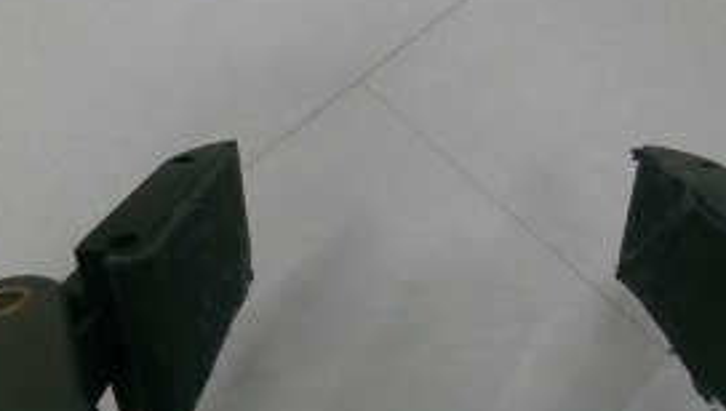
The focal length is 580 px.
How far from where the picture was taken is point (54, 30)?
0.158 m

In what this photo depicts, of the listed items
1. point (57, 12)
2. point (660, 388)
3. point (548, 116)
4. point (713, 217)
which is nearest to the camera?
point (713, 217)

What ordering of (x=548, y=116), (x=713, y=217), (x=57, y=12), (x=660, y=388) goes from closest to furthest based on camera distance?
(x=713, y=217)
(x=660, y=388)
(x=548, y=116)
(x=57, y=12)

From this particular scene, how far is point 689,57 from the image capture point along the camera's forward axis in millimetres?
140

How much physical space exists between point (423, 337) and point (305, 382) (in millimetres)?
25

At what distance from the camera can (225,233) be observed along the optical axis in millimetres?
96

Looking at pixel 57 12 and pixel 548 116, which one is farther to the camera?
pixel 57 12

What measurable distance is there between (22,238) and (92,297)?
69 millimetres

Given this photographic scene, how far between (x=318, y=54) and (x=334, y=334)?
7.2cm

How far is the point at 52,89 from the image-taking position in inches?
5.89

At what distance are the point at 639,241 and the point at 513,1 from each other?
0.082 meters

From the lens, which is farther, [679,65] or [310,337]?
[679,65]

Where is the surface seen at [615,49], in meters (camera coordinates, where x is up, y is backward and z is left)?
(0.039, -0.143, -0.063)

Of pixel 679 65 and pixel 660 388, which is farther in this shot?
pixel 679 65

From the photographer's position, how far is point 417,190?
0.130 metres

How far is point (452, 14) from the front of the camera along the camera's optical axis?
151 mm

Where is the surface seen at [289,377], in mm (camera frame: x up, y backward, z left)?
(-34, -114, 14)

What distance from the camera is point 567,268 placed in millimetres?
120

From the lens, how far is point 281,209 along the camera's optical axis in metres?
0.131

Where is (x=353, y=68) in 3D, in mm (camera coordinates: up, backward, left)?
(34, -146, 2)

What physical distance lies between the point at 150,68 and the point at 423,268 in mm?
86

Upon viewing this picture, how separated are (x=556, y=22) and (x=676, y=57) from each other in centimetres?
3.1

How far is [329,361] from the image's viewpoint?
115 millimetres
